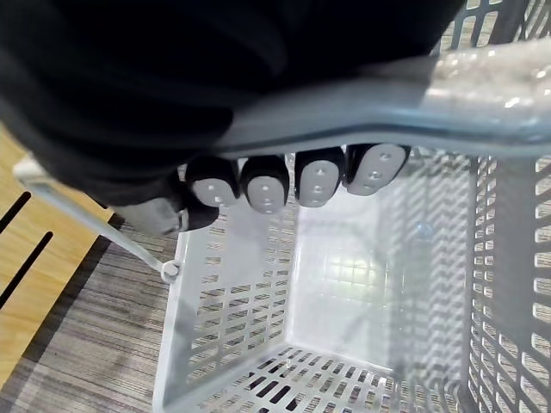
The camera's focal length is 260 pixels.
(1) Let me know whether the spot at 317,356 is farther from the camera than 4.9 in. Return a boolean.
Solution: True
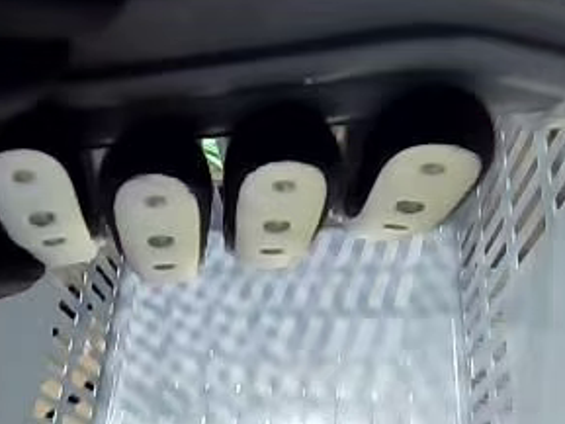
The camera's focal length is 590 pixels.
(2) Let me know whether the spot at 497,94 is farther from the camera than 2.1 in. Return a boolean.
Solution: True
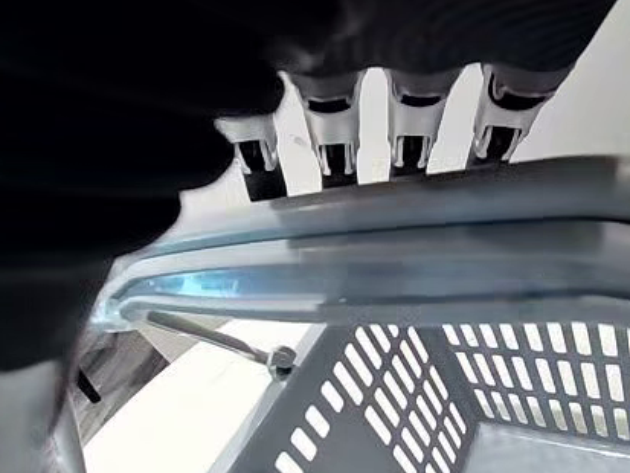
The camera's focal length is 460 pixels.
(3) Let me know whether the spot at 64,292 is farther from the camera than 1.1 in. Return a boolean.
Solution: True
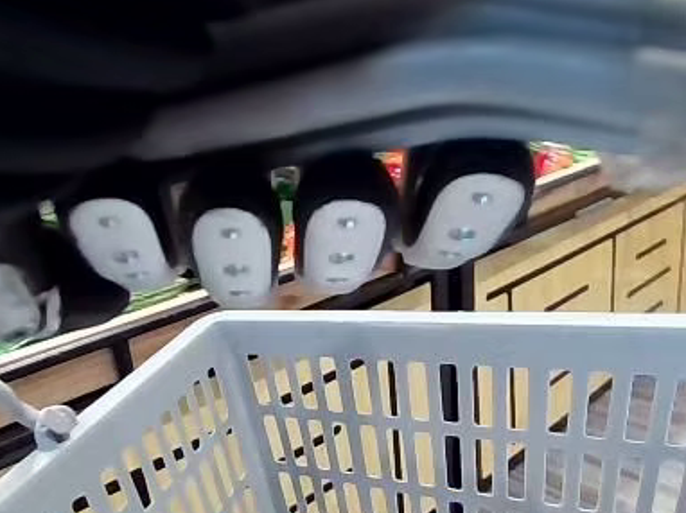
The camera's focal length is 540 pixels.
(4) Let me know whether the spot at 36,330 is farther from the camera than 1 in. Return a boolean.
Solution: True
